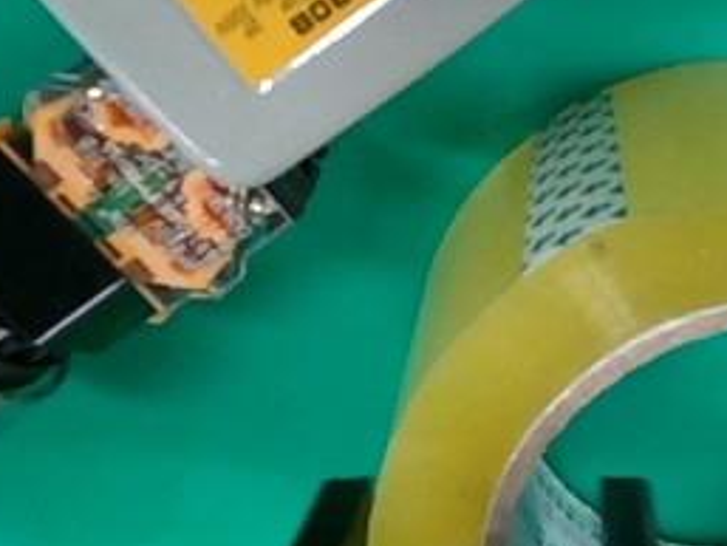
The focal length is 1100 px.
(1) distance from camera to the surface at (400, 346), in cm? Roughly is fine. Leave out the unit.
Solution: 19
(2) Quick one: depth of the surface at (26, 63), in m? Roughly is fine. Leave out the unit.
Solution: 0.18
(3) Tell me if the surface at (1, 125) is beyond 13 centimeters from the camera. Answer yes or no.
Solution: Yes.
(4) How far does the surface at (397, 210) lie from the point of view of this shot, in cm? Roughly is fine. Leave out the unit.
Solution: 18
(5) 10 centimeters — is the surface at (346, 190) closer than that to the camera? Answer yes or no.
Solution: No.
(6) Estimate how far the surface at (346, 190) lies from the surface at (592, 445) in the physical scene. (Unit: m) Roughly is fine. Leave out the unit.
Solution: 0.06
